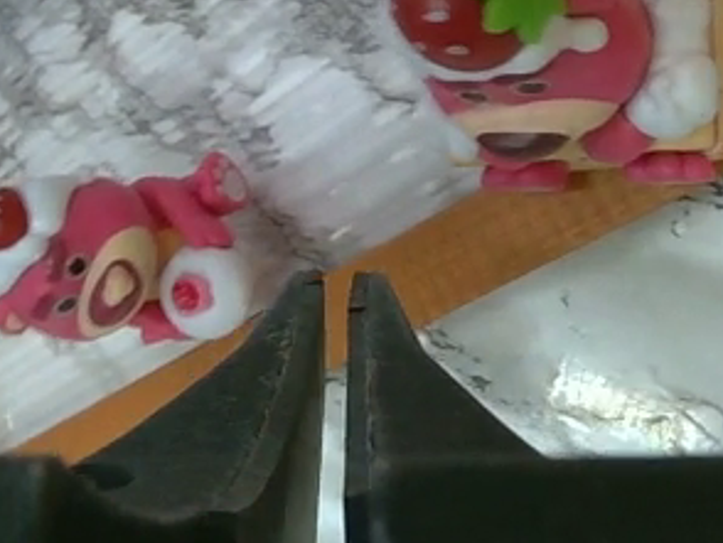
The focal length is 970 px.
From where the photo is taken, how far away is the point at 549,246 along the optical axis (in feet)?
0.633

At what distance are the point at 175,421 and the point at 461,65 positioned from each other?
0.063 metres

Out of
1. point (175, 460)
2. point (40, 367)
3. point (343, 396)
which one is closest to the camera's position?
point (175, 460)

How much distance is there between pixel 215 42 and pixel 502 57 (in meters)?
0.146

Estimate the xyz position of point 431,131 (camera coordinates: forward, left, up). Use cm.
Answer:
(22.7, -1.7, 3.4)

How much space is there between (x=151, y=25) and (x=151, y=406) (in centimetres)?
10.4

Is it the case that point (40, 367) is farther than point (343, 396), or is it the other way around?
point (40, 367)

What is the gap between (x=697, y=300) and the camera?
20.3 cm

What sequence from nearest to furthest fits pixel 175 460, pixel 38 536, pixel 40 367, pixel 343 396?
pixel 38 536 → pixel 175 460 → pixel 343 396 → pixel 40 367

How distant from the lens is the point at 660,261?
0.206 meters

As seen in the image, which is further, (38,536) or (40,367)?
(40,367)

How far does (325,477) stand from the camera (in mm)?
257

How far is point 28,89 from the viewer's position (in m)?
0.295

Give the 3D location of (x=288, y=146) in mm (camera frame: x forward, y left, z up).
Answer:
(249, 19, 33)

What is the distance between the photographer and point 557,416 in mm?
224

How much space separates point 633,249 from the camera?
8.20 inches

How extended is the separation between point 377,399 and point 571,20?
0.208ft

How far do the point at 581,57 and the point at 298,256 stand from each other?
0.431ft

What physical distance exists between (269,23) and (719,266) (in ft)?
0.412

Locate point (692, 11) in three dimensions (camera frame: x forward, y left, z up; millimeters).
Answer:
(145, -51, 40)

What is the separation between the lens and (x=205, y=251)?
21.6 cm

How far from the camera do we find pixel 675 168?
6.23 inches
